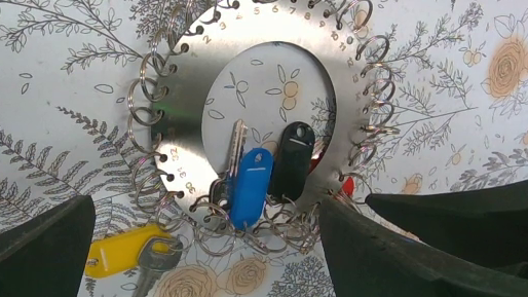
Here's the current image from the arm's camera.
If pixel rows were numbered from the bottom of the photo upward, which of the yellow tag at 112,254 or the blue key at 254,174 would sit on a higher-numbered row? the blue key
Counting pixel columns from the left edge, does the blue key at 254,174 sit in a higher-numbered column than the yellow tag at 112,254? yes
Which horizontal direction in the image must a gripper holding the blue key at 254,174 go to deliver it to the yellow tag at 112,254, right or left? left
